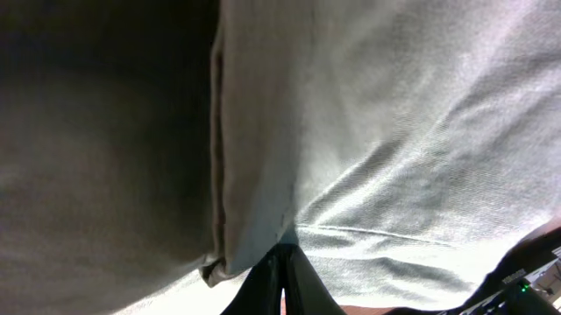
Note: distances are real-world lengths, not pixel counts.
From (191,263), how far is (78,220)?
0.142ft

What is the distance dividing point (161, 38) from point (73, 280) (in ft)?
0.29

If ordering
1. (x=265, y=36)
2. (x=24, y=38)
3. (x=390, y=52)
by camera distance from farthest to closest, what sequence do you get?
(x=390, y=52)
(x=265, y=36)
(x=24, y=38)

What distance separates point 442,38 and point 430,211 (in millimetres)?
86

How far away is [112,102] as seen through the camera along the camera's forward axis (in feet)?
0.24

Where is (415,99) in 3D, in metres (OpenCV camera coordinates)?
(0.051, -0.023, 0.110)

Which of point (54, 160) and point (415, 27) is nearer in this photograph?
point (54, 160)

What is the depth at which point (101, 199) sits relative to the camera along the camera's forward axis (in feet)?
0.28

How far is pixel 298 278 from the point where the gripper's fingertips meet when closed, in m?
0.03

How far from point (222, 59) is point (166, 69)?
0.01 m

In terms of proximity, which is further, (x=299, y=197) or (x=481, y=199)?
(x=481, y=199)

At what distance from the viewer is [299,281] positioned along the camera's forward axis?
0.07 metres

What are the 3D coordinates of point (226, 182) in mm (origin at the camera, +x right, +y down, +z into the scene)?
(-19, 8, 98)

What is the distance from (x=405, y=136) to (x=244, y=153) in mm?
67

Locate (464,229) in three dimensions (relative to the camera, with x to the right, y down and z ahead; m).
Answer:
(0.098, 0.039, 0.153)

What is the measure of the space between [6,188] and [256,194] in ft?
0.23

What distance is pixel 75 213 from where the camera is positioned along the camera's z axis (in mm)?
86

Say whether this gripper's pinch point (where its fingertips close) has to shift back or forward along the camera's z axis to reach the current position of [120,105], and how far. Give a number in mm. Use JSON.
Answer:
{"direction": "back", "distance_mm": 22}

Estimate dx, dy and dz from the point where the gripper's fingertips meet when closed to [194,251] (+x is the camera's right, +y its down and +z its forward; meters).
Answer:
(-0.033, 0.002, 0.014)

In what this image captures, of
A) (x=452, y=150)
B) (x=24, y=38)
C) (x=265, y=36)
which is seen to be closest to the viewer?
(x=24, y=38)

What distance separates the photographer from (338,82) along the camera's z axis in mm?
98

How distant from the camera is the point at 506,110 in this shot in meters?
0.13

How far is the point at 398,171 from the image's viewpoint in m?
0.13

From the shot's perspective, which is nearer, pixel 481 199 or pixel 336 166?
pixel 336 166

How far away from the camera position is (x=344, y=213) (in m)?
0.13

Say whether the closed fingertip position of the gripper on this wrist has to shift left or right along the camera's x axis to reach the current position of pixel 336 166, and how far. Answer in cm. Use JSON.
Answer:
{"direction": "right", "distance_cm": 2.3}

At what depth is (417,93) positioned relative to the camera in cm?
10.8
